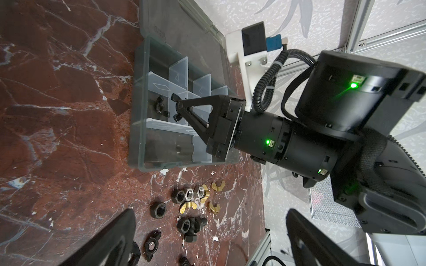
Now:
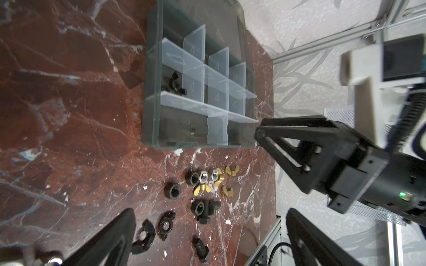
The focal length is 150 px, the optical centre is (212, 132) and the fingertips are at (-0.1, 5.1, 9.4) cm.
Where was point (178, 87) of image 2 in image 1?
[162, 110]
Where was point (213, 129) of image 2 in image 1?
[199, 147]
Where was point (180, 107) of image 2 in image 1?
[166, 129]
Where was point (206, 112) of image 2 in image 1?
[190, 132]
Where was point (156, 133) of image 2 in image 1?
[142, 155]
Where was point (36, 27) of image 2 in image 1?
[32, 67]
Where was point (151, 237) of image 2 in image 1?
[136, 259]
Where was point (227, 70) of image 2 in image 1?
[209, 93]
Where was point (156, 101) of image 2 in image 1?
[142, 127]
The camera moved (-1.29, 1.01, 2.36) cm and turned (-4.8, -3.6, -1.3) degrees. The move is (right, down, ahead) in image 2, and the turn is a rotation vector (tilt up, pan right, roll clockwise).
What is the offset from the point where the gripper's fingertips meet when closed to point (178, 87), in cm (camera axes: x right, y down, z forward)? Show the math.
Same point in image 1: (162, 110)
Lens distortion: small, but non-square pixels can throw off triangulation
Depth by eye ~ 26.4 cm
Right of the camera ~ -6.0 cm
Down from the camera ~ -7.4 cm
Offset = (right, down, depth) - fingertips = (-6.0, -7.4, 26.4) - (-0.1, 5.1, 9.4) = (-5.9, -12.5, 17.0) cm
Is that point where the fingertips would close? no
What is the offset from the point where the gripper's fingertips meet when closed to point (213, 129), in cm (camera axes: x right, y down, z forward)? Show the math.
Same point in image 1: (199, 147)
Lens distortion: small
Corrected for the turn = (199, 147) rotated by (4.8, 3.6, 1.3) degrees = (208, 134)
Disparity in x = 208 - 213 = -5 px, too small to triangulate
Depth by eye ~ 31.7 cm
Right of the camera ~ 0.4 cm
Down from the camera ~ -0.6 cm
Offset = (right, down, depth) - fingertips = (0.4, -0.6, 31.7) - (-0.1, 5.1, 9.4) = (0.5, -5.7, 22.3) cm
Is that point where the fingertips would close? no
